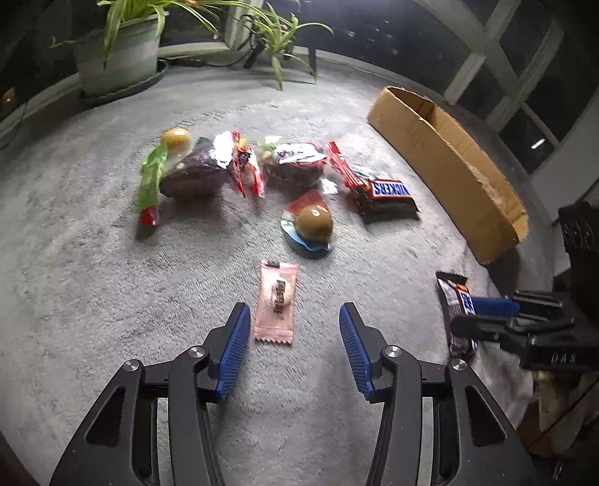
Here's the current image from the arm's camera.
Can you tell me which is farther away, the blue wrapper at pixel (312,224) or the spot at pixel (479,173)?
the spot at pixel (479,173)
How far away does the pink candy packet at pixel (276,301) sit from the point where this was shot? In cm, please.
13.4 centimetres
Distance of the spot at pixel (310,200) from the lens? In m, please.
0.168 metres
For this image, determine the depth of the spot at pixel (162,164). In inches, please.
4.9 inches
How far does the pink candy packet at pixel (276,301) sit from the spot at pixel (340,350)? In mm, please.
50 millimetres
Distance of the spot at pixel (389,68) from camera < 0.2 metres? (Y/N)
N
